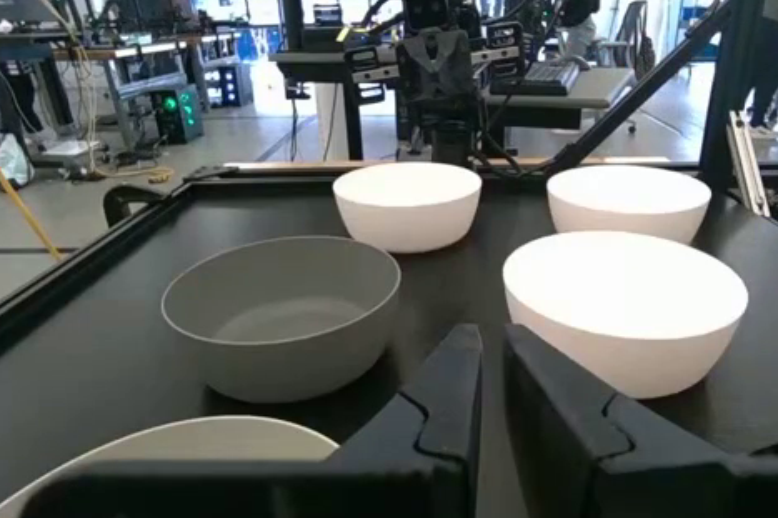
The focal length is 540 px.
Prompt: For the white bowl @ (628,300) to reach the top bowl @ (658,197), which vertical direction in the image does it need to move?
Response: up

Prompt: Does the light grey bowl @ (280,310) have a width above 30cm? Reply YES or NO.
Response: NO.

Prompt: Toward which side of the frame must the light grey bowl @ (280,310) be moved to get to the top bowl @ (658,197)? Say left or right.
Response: right

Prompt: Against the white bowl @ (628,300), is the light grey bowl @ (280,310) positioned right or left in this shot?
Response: left

